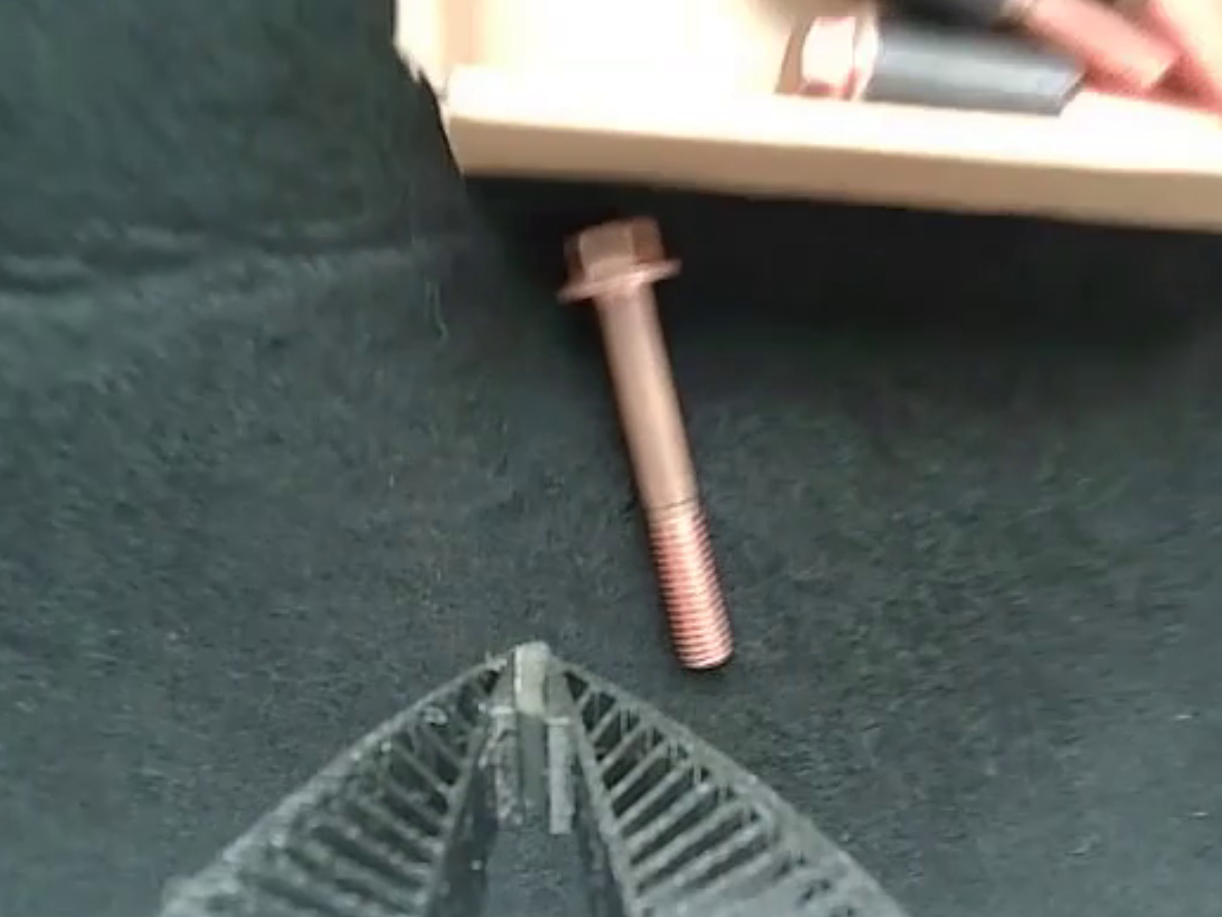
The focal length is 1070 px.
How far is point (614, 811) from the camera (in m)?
0.104
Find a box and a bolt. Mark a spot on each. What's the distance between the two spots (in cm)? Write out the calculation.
Box: at (896, 159), depth ≈ 14.3 cm
Bolt: at (647, 441), depth ≈ 16.7 cm
Offset across the image ≈ 4.8 cm
Depth offset = 16.7 − 14.3 = 2.4 cm
Straight-line distance = √(offset across the image² + depth offset²) = √(4.8² + 2.4²) = 5.4 cm
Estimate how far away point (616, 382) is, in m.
0.168
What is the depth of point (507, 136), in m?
0.138
